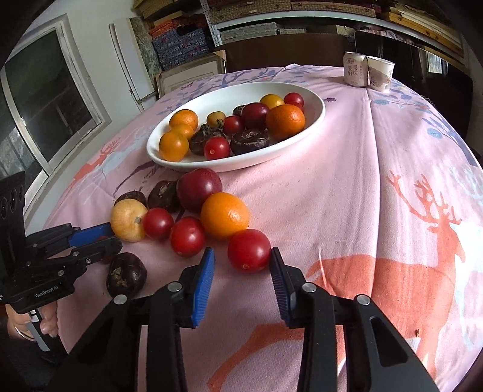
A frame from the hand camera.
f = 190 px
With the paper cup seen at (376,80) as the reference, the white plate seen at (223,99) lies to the left in the picture.
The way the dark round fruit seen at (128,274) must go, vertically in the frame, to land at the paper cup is up.
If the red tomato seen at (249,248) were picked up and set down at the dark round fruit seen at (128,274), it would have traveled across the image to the left.
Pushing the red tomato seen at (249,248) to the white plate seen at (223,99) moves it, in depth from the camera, farther
